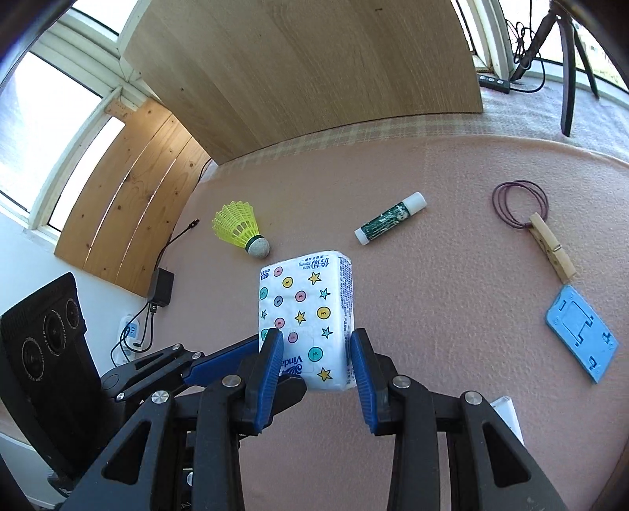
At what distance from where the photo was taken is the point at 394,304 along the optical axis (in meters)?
0.185

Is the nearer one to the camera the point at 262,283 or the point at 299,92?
the point at 262,283

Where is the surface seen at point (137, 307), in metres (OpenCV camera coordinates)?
(-0.426, 0.084, 0.461)

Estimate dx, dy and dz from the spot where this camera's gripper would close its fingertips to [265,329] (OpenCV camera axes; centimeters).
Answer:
(-2.9, -0.5, 0.0)

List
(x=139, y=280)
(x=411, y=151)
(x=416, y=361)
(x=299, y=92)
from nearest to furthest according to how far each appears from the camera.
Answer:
(x=416, y=361) < (x=411, y=151) < (x=299, y=92) < (x=139, y=280)

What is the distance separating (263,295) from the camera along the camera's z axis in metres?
0.138

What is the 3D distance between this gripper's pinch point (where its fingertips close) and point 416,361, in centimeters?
8.4

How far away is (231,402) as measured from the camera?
0.068 meters

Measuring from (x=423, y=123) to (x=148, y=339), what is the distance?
0.610 metres

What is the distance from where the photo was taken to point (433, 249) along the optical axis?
0.596ft

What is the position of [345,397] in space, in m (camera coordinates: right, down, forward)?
(0.024, 0.100, 0.176)

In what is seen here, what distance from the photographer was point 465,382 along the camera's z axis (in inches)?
5.23

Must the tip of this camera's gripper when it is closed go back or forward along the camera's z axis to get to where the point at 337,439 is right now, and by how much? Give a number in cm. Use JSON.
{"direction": "forward", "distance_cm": 3.5}

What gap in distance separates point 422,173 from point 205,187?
48.0cm

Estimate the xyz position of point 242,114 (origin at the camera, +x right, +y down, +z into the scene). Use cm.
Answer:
(-12.9, -27.9, 35.0)

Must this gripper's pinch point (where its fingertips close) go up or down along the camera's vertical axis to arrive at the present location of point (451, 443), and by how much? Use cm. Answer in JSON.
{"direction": "down", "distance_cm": 2.2}

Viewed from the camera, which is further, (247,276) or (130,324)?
(130,324)

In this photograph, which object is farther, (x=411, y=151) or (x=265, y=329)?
(x=411, y=151)

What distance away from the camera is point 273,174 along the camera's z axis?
357 millimetres

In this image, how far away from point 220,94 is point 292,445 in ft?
1.678

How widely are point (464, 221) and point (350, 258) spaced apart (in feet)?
0.357

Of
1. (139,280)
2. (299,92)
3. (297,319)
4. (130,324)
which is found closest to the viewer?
(297,319)

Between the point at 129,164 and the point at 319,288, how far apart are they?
0.584 meters

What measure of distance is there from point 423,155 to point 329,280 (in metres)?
0.192

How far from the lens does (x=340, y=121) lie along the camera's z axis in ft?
1.000

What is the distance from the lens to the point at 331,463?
0.156 m

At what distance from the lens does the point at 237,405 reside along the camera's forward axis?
69mm
